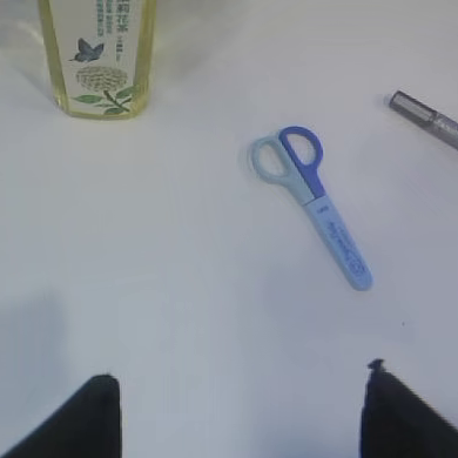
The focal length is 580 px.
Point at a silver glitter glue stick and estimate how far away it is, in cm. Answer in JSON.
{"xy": [431, 120], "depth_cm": 41.9}
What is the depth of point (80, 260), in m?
0.351
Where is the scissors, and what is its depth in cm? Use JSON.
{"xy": [300, 179], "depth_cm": 38.9}
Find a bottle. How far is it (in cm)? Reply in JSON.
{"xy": [99, 40], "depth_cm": 29.7}
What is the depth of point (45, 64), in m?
0.381
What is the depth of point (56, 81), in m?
0.342
